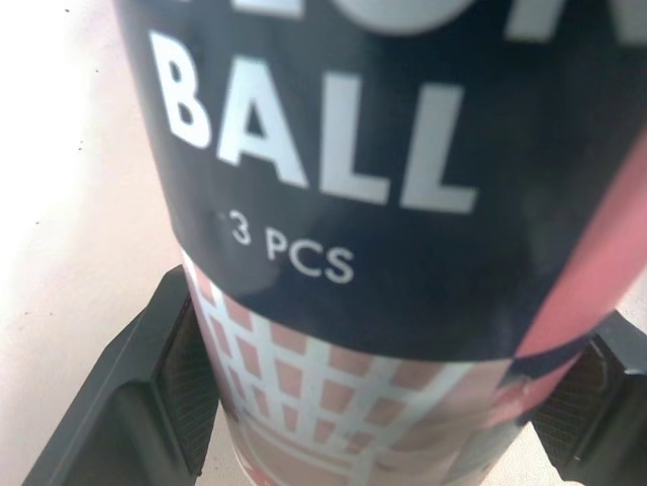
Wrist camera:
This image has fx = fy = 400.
Q: Give me the depth of point [362, 31]. A rough figure will do. Tell me briefly.
A: Its depth is about 36 millimetres.
Q: So how far is point [543, 47] from point [595, 56]? A rough figure will do. Tell me briefly.
A: I get 5 millimetres.
Q: Tell me how far into the scene point [484, 204] sits, measured from the camera. A rough figure will do. Tell me briefly.
A: The camera is 42 millimetres from point [484, 204].
Q: I'm trying to figure out if point [224, 349] or point [595, 56] is closer to the camera. Which? Tell me briefly.
A: Pretty sure it's point [595, 56].
